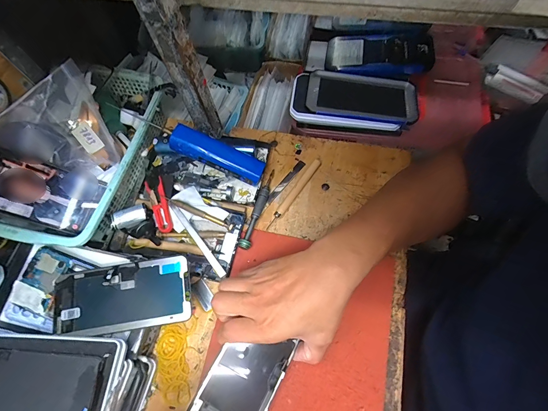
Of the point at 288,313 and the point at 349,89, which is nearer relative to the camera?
the point at 288,313

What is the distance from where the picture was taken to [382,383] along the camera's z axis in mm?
317

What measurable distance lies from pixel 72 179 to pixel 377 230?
1.227 feet

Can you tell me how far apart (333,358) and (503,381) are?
166mm

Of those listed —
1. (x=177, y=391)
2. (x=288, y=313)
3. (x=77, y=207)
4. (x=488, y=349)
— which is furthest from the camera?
(x=77, y=207)

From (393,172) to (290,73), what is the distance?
0.349 meters

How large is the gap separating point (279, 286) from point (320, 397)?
14.2 centimetres

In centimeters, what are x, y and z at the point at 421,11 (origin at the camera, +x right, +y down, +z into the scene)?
(13.0, -17.1, 25.4)

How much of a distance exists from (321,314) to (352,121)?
30.2cm

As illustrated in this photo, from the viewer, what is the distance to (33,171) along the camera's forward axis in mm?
346

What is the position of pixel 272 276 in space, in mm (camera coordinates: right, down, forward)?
(-2, 74, 297)

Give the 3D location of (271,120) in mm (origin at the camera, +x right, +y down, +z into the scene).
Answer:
(-5, -177, 597)

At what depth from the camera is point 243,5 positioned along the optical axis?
0.947 ft

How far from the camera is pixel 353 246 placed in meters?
0.286

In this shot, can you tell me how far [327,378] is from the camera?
0.324 meters

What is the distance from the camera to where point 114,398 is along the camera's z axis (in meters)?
0.287

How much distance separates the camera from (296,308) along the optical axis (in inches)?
10.83

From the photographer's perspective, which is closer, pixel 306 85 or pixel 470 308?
pixel 470 308

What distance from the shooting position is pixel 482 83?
0.492 metres

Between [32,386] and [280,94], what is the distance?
0.581 metres

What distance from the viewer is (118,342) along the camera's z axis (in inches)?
11.96

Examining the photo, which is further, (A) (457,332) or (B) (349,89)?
(B) (349,89)

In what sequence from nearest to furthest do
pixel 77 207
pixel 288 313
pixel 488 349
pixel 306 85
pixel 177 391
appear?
pixel 288 313
pixel 488 349
pixel 177 391
pixel 77 207
pixel 306 85
